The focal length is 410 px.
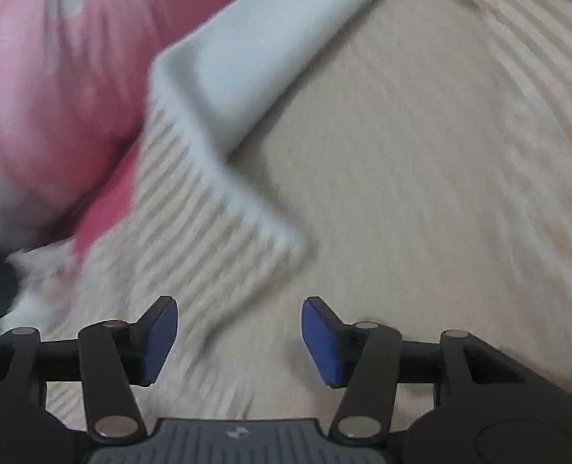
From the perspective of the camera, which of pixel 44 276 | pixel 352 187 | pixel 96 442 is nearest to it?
pixel 96 442

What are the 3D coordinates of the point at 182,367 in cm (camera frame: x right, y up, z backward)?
(-6.6, -9.0, -25.6)

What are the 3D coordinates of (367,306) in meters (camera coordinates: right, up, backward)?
(0.038, -0.034, -0.186)

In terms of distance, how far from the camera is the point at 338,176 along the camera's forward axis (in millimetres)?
225

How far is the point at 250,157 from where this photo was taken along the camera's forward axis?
283mm

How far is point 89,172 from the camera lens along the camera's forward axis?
18.68 inches

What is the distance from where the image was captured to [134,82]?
41.5 cm

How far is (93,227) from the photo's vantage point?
0.457 metres

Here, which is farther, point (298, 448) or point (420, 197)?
point (420, 197)

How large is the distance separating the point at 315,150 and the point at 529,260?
0.467 feet

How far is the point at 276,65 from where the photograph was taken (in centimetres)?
27.9

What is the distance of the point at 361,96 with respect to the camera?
0.233 metres

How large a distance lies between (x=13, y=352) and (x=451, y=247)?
0.163 meters

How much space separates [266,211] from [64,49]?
1.032 ft

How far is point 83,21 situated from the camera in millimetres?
358

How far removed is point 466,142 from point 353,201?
66 millimetres

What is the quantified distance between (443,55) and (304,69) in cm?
10.8

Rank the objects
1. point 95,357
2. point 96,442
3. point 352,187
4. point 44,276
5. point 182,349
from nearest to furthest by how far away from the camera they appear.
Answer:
point 96,442
point 95,357
point 352,187
point 182,349
point 44,276

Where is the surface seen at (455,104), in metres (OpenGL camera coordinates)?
(0.086, 0.062, -0.188)

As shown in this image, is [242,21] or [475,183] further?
[242,21]

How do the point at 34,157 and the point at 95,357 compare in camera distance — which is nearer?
the point at 95,357

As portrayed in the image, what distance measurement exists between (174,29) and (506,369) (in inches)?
16.70

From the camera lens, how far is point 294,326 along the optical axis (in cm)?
21.0
